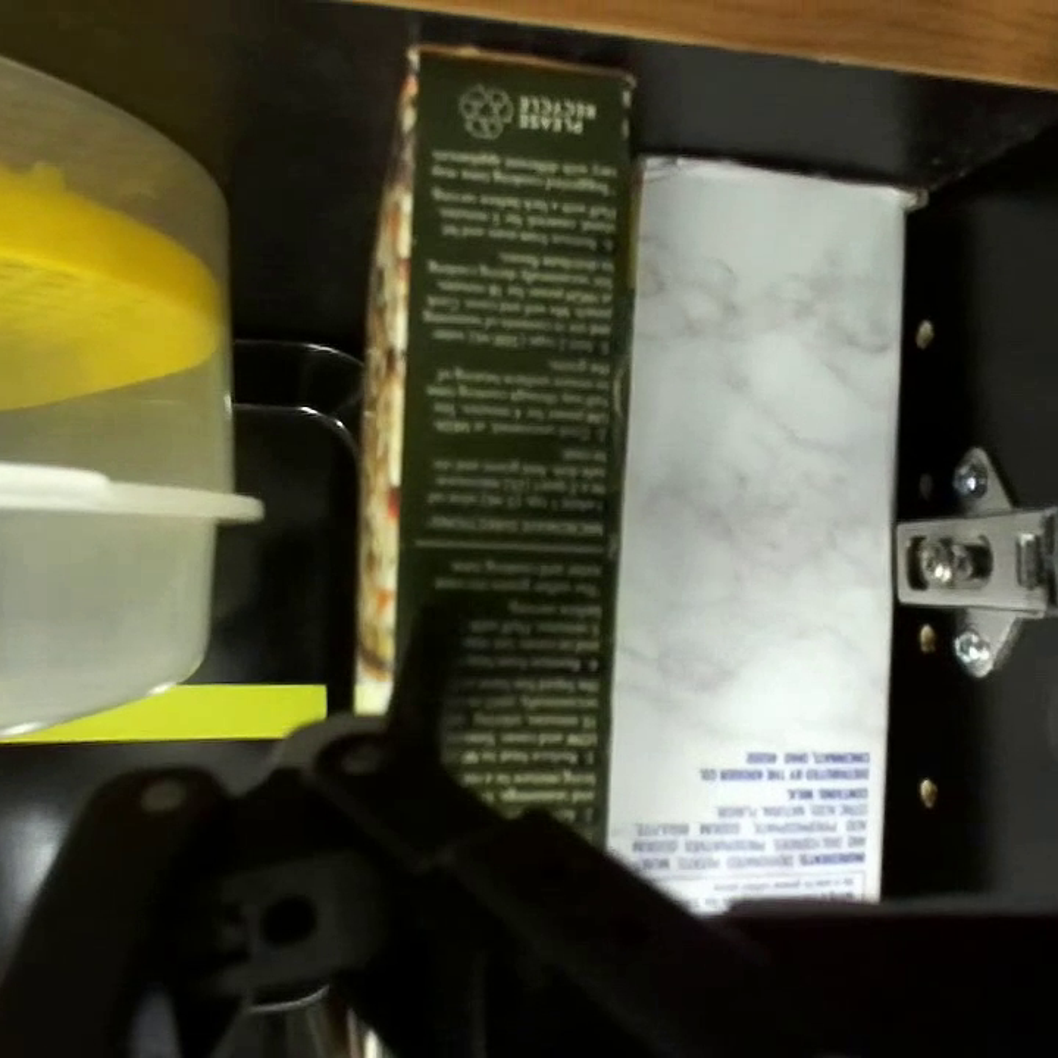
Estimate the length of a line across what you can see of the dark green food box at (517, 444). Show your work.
True size ≈ 3.5 cm
Opposite edges: (403, 440), (623, 448)
Apparent size = sqrt((623 - 403)^2 + (448 - 440)^2) = 220 px
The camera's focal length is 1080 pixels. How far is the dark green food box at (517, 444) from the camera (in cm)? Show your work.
Distance from the camera = focal length * true size / apparent size = 1080 * 3.5 / 220 = 17.2 cm
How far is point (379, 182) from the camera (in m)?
0.225
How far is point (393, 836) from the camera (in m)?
0.101
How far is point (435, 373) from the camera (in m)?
0.165
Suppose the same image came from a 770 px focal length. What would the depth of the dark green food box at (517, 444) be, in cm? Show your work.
Distance from the camera = focal length * true size / apparent size = 770 * 3.5 / 220 = 12.2 cm
